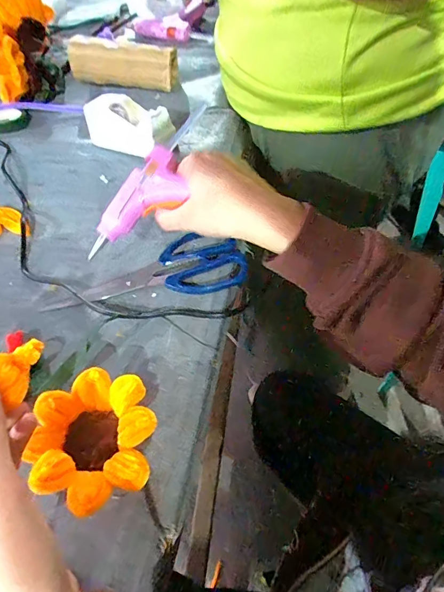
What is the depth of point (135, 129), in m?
0.436
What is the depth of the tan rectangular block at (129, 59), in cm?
55.0
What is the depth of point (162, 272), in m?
0.361
